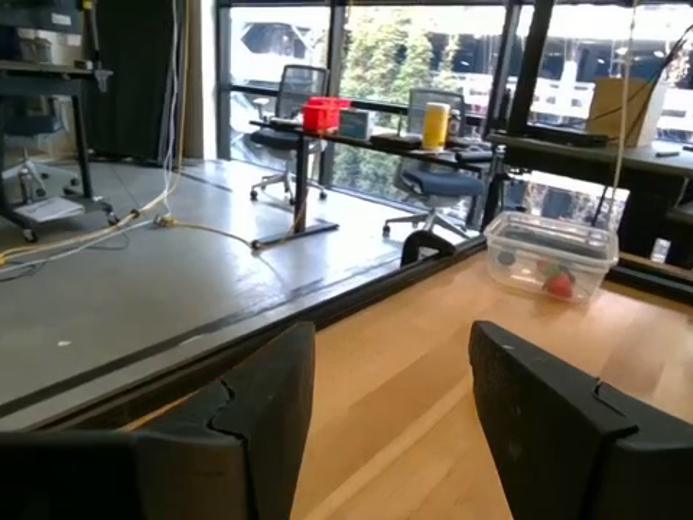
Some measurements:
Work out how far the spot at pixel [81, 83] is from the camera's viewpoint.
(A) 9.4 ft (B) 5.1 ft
A
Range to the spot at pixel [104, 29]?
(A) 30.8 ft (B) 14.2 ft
B
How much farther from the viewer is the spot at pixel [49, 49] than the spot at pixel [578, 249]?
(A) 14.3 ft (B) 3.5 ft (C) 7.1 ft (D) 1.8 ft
C
